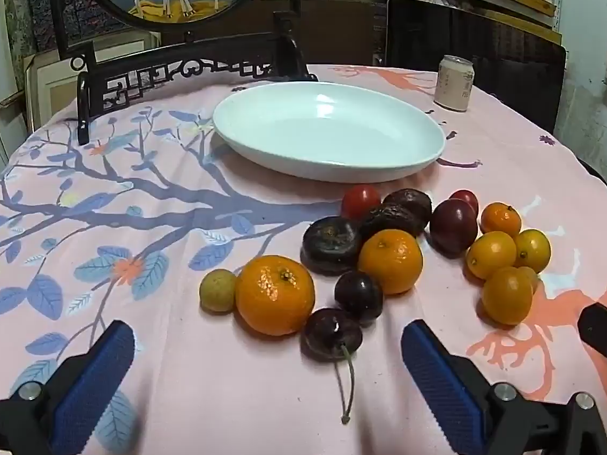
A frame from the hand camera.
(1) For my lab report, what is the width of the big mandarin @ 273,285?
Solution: I'd say 4.2 centimetres.
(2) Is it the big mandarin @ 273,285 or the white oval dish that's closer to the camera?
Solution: The big mandarin is the nearer one.
